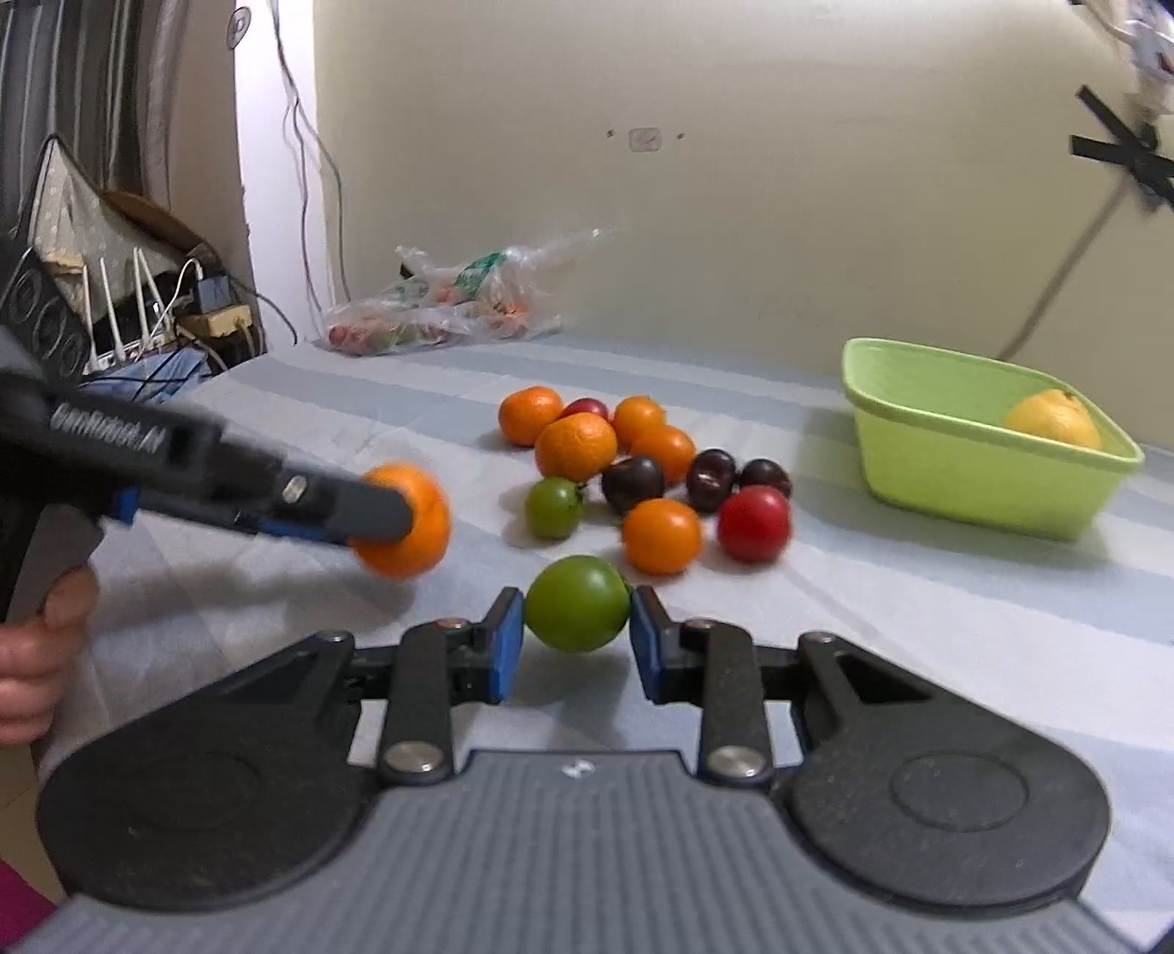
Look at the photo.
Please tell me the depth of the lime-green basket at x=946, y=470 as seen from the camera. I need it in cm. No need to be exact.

approx. 20cm

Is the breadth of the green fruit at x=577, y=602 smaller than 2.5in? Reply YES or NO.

YES

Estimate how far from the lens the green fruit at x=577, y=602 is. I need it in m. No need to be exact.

approx. 0.13m

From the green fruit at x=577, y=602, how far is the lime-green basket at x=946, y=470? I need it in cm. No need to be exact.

approx. 18cm

